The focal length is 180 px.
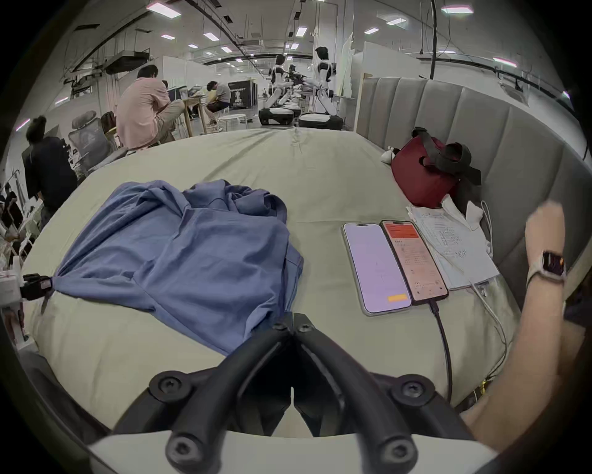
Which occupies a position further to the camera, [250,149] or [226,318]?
[250,149]

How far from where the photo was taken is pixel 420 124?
16.10 inches

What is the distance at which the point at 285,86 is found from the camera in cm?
249.4

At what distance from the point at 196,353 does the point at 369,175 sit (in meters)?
0.53

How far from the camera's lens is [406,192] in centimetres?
38.1

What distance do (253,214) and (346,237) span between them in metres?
0.15

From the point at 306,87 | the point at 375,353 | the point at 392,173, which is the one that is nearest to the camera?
the point at 375,353

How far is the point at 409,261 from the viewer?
23.9 centimetres

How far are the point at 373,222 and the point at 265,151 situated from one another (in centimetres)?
42.0

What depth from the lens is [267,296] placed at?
0.18 m

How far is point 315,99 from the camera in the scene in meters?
2.51

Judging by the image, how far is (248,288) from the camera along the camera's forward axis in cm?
18.2

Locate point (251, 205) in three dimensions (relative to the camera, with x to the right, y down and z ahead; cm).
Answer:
(-7.2, -5.2, 27.6)

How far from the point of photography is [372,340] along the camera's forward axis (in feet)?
0.54

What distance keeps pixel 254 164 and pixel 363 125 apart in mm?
698

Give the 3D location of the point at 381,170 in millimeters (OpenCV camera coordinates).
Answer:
(265, -206, 479)

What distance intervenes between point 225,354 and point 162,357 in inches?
3.22

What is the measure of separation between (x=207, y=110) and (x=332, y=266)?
4.33 metres

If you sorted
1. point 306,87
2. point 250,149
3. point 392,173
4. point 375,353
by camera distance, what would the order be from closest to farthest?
1. point 375,353
2. point 392,173
3. point 250,149
4. point 306,87

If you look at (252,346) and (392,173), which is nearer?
(252,346)

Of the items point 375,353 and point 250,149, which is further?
point 250,149

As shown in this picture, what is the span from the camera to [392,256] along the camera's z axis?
0.24 metres

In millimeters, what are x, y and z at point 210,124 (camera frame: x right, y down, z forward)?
(-1883, -2487, 3065)
